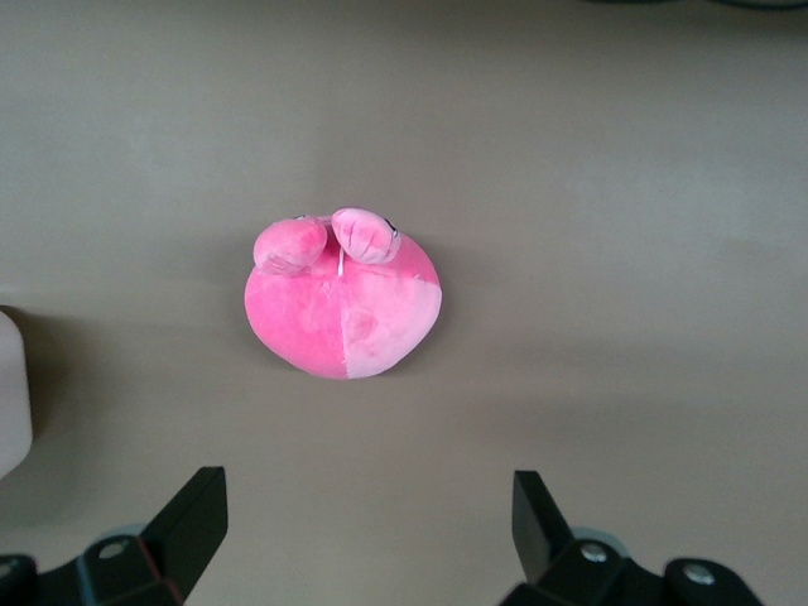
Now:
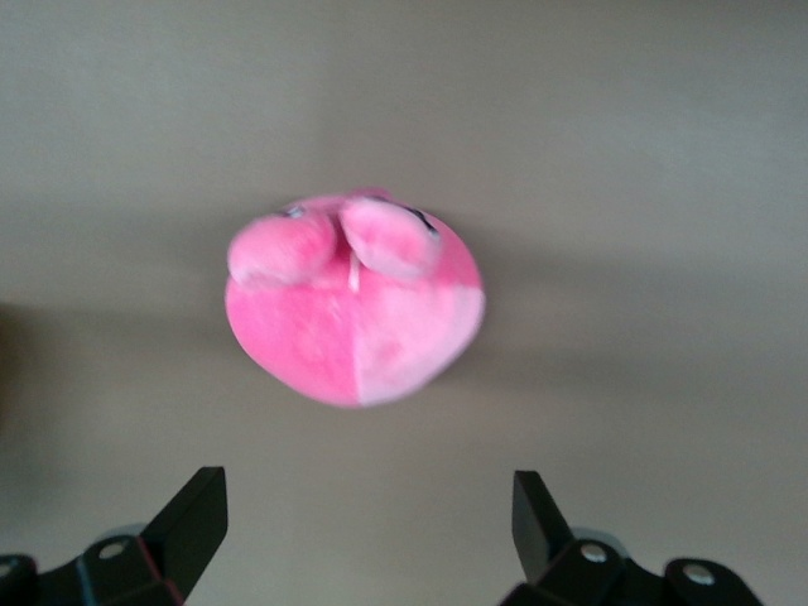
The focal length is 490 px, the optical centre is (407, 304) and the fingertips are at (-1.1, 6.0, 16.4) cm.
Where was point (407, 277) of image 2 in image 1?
[376, 260]
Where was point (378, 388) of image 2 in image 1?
[360, 355]
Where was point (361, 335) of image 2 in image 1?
[346, 307]
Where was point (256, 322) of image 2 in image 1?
[268, 306]
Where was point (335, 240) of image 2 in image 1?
[327, 237]
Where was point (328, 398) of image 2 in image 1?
[322, 369]
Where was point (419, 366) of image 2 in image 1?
[391, 339]
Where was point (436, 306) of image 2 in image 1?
[401, 290]
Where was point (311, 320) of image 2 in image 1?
[310, 300]
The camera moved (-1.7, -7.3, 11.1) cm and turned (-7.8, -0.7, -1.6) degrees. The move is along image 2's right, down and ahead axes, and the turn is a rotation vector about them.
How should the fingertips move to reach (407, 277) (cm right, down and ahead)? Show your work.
Match in image 1: (376, 260)
Lens distortion: small
Corrected for the turn = (376, 260) rotated by (7.8, 0.7, 1.6) degrees = (384, 191)
Shift in y = 191 − 277 = -86 px
Pixels from centre = 191 − 304 = -113 px
Depth = (focal length × move down − pixels from centre × move ahead) / shift = (490 × (-7.3) − (-113) × 11.1) / (-86) = (-3577 − (-1254.3)) / (-86) = -2322.7 / (-86) = 27.0 cm
Right of the camera = (x − centre x) × depth / focal length = (407 − 407) × 27.0 / 490 = 0.0 cm
Down from the camera = (y − centre y) × depth / focal length = (277 − 304) × 27.0 / 490 = -1.5 cm
Offset = (right, down, depth) − fingertips = (0.0, -1.5, 27.0) − (-1.1, 6.0, 16.4) = (1.1, -7.5, 10.6) cm
Would the fingertips close on that exact spot? no
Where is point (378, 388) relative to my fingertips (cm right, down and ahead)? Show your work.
Match in image 1: (360, 355)
Lens distortion: small
Corrected for the turn = (360, 355) rotated by (7.8, 0.7, 1.6) degrees = (366, 287)
Shift in y = 287 − 388 = -101 px
Pixels from centre = 287 − 304 = -17 px
Depth = (focal length × move down − pixels from centre × move ahead) / shift = (490 × (-7.3) − (-17) × 11.1) / (-101) = (-3577 − (-188.7)) / (-101) = -3388.3 / (-101) = 33.5 cm
Right of the camera = (x − centre x) × depth / focal length = (378 − 407) × 33.5 / 490 = -2.0 cm
Down from the camera = (y − centre y) × depth / focal length = (388 − 304) × 33.5 / 490 = 5.7 cm
Offset = (right, down, depth) − fingertips = (-2.0, 5.7, 33.5) − (-1.1, 6.0, 16.4) = (-0.9, -0.3, 17.1) cm
Would the fingertips close on that exact spot? no
